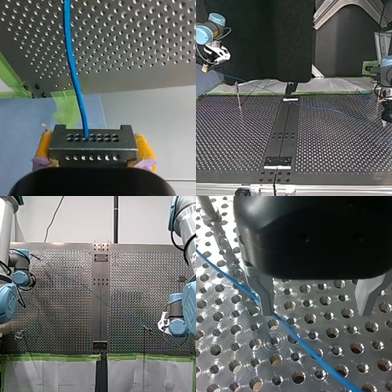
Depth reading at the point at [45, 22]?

around 0.391 metres

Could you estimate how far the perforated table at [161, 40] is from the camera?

around 0.396 metres

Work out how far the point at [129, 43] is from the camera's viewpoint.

around 0.408 metres

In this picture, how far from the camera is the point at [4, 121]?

around 0.726 metres

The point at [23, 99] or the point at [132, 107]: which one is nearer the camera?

the point at [23, 99]

